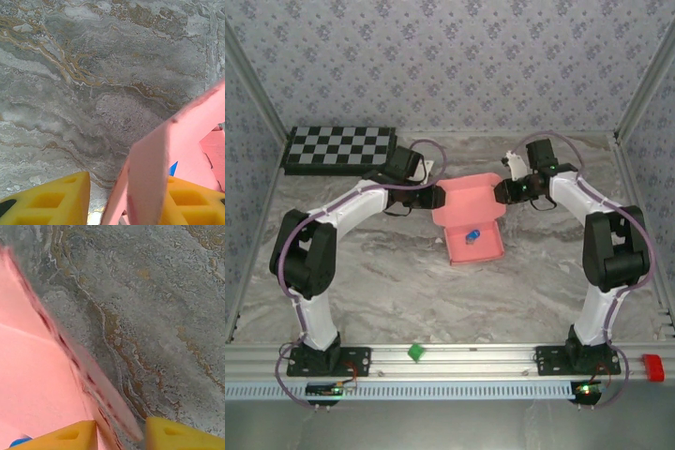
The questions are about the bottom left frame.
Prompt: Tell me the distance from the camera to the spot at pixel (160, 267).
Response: 19.1 cm

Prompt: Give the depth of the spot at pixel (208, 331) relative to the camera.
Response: 17.5 cm

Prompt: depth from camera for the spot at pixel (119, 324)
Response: 20.1 cm

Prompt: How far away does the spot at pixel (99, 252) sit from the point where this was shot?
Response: 21.1 cm

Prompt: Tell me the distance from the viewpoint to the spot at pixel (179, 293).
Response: 18.5 cm

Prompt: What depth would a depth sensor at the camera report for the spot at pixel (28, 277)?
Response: 23.6 cm

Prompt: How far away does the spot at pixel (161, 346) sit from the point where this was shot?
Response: 18.7 cm

